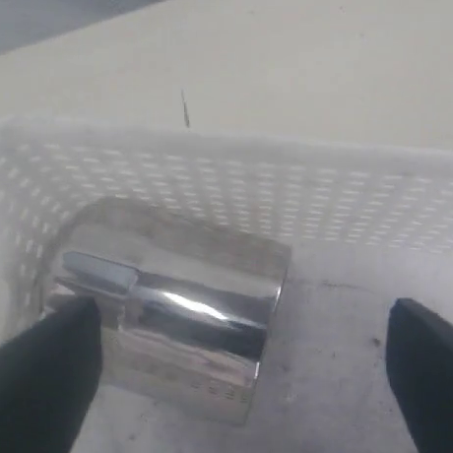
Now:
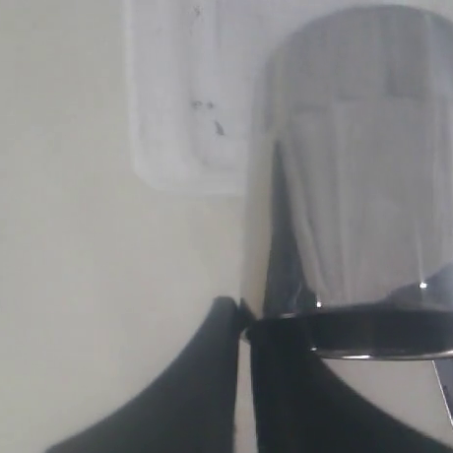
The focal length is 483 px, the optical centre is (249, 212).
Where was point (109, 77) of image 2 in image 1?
out of view
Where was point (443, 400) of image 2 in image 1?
out of view
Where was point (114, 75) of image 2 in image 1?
out of view
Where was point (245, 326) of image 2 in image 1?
on the gripper
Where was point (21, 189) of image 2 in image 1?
out of view
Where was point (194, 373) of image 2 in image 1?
on the gripper
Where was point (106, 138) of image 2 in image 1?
out of view
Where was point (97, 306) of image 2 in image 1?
out of view
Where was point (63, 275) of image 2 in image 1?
out of view
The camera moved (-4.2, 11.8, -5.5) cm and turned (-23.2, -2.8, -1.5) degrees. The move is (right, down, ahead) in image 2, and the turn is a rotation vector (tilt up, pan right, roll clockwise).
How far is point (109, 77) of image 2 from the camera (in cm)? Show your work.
In image 1: out of view, so can't triangulate
Estimated depth ≈ 31.9 cm
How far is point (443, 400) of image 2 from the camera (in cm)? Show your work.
In image 1: out of view, so can't triangulate
Estimated depth ≈ 30.8 cm
